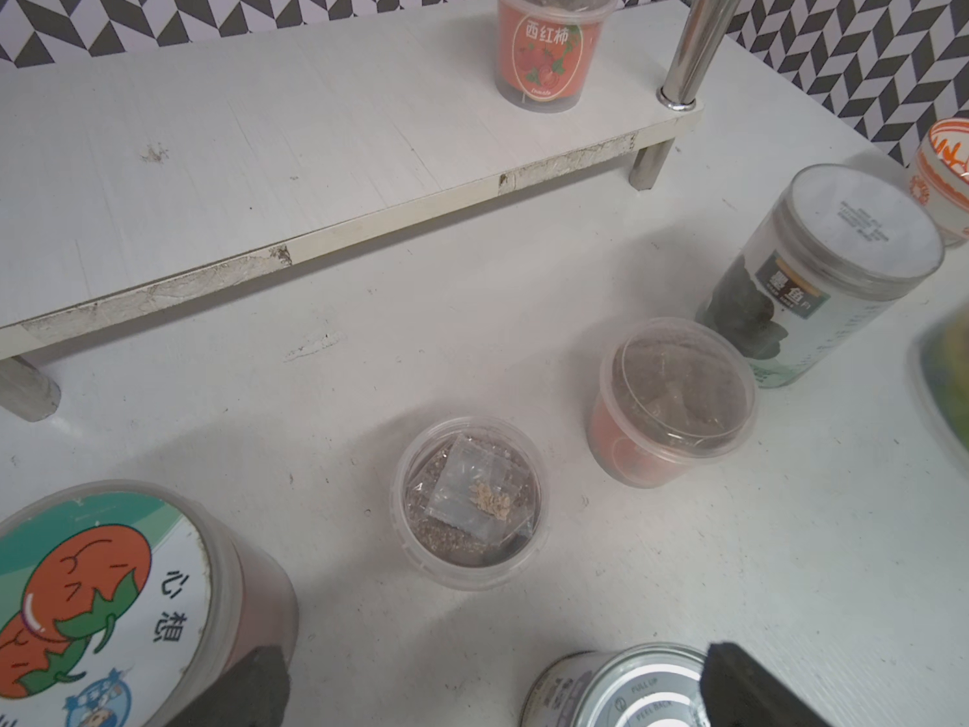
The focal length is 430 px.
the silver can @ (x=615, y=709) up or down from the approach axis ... down
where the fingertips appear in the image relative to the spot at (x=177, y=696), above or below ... above
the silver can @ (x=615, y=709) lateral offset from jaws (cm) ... 4.5 to the right
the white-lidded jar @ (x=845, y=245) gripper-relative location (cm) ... 19.1 to the right, 5.7 up, 17.5 forward
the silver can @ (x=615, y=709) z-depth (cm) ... 14.1
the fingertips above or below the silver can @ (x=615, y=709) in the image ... above
